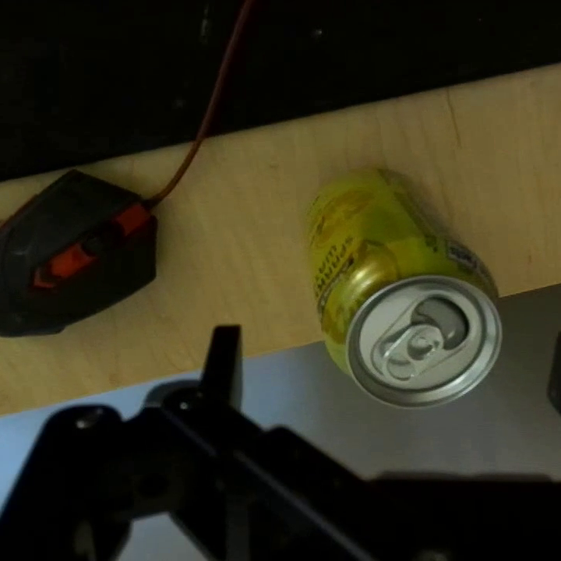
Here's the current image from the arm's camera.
**Sweeping your eyes across from the right edge, would the dark computer mouse be seen before or after the midpoint?**
after

**In normalised coordinates running from -1 at the right edge to +1 at the left edge, is the dark computer mouse's horizontal coordinate negative or positive?**
positive

